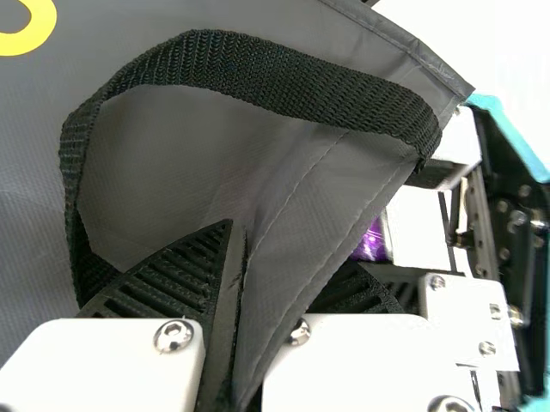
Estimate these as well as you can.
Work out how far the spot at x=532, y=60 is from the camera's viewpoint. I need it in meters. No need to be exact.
Around 0.65 meters.
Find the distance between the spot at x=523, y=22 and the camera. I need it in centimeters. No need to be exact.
Around 51 centimeters.
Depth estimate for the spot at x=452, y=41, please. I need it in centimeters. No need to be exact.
Around 54 centimeters.
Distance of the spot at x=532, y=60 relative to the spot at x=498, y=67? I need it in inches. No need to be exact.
Around 2 inches.
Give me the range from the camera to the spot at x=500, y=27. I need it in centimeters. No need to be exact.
Around 52 centimeters.
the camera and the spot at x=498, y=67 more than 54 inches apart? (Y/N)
N.
